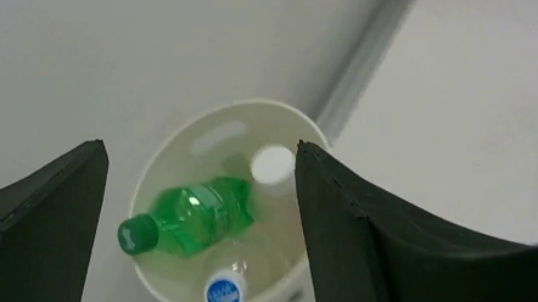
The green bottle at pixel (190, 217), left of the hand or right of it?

left

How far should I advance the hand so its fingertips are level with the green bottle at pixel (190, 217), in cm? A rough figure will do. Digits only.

10

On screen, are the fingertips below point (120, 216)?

no

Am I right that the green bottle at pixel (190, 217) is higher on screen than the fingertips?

no

